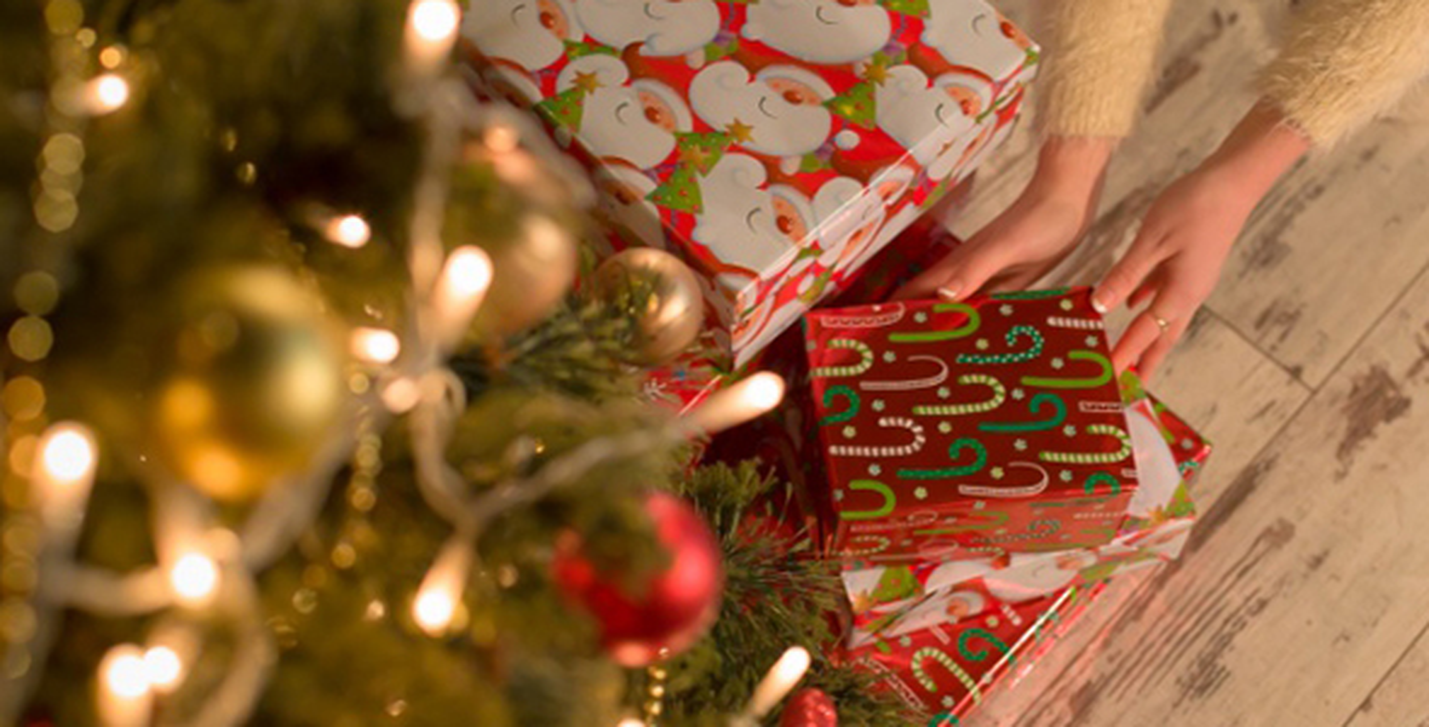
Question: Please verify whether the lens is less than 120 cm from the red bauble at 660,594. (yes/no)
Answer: Yes

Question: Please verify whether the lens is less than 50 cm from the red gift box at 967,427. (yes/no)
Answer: No

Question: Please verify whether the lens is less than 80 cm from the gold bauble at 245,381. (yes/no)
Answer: Yes

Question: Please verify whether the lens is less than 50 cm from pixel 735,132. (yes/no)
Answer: No

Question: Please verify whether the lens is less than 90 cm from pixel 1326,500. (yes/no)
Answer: No

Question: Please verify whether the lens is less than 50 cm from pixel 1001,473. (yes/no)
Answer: No

